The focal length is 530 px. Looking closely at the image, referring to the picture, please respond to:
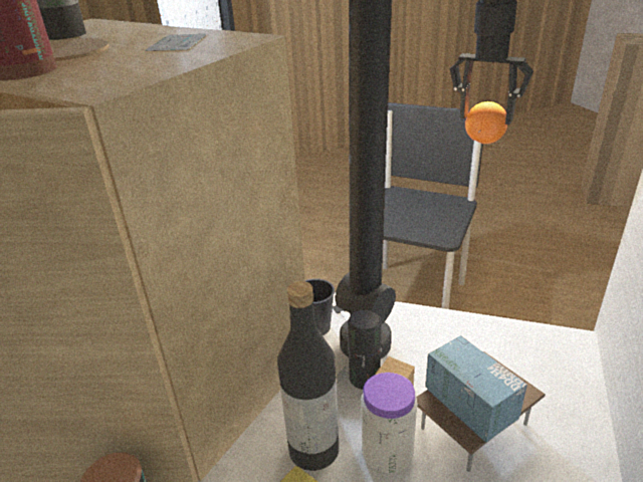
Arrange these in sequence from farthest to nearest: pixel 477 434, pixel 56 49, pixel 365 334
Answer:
pixel 365 334
pixel 477 434
pixel 56 49

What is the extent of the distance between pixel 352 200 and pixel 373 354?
0.813ft

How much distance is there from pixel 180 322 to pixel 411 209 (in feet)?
5.727

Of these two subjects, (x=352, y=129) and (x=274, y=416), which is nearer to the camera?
(x=352, y=129)

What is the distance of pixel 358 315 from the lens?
2.772 feet

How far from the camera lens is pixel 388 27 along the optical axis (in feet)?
2.215

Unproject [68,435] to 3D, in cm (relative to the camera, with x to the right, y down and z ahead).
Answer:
(-33.0, 25.4, 69.8)

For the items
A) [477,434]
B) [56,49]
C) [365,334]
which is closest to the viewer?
[56,49]

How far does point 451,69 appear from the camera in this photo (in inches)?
39.93

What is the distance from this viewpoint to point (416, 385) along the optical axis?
2.931 ft

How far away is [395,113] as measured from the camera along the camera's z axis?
2267 mm

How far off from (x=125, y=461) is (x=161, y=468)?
0.073m

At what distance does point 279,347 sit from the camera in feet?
2.823

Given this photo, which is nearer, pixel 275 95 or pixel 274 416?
pixel 275 95

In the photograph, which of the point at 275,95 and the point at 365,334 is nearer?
the point at 275,95

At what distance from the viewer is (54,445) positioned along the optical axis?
0.710 m

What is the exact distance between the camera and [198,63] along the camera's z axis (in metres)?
0.576

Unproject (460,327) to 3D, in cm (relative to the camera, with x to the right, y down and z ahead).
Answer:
(26.1, 16.3, 100.5)

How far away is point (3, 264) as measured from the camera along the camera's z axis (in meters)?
0.550

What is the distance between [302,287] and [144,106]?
268 mm

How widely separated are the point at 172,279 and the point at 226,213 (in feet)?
0.352

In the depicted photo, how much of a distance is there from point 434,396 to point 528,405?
0.133 meters

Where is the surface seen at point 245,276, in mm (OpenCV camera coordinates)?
(-103, 49, 729)
